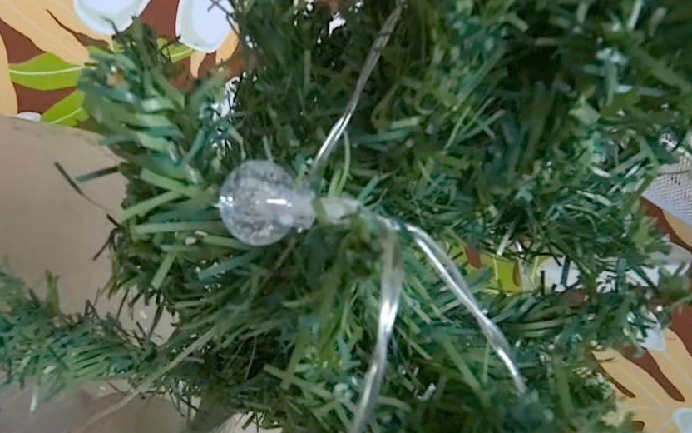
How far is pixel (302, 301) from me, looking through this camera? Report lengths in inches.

4.8 inches.

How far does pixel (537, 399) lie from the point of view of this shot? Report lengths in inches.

5.1 inches.

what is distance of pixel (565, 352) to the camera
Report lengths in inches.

7.7 inches.

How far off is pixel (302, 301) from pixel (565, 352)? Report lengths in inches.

4.4 inches.

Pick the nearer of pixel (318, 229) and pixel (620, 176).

Pixel (318, 229).

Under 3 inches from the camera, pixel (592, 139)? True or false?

False.

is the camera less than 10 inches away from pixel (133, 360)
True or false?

True.

